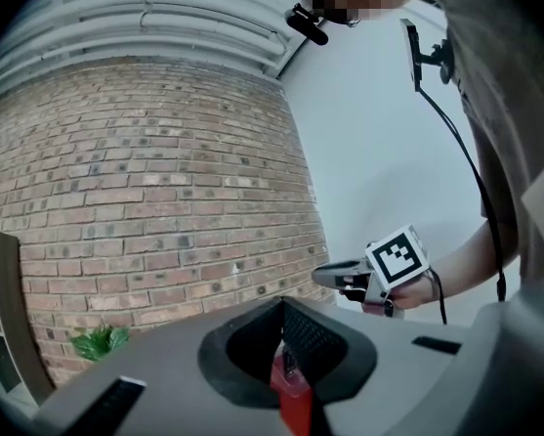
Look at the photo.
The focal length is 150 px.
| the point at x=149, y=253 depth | 16.1in. |
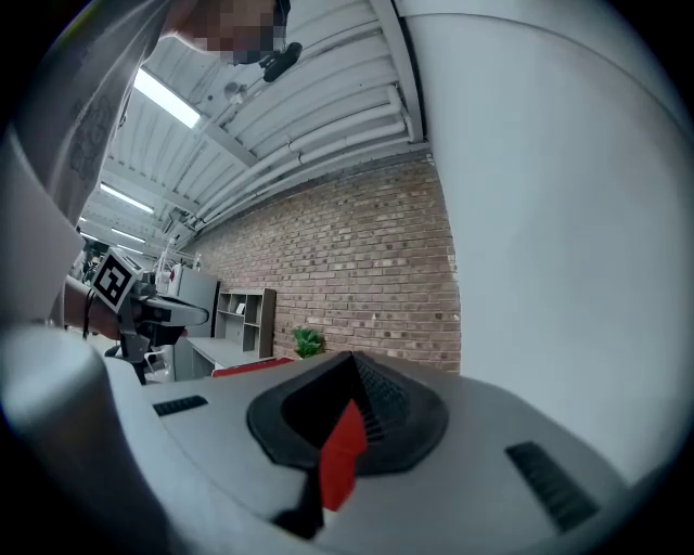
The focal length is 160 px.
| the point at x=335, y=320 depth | 45.6in. |
